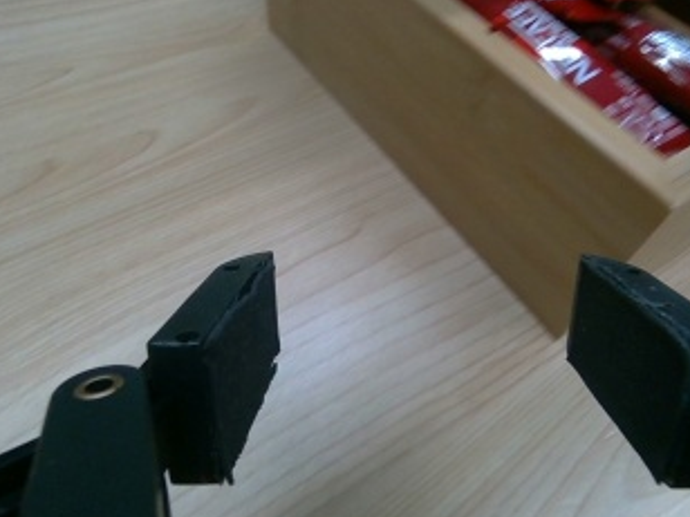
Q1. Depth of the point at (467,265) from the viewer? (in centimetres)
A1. 19.1 centimetres

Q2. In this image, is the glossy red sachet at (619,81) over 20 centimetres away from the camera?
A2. No

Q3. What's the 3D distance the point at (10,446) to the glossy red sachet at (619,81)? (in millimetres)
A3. 210 millimetres

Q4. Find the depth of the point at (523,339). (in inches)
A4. 6.8 inches

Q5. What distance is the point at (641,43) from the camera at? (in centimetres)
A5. 16.1 centimetres

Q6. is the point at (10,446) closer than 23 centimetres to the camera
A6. Yes

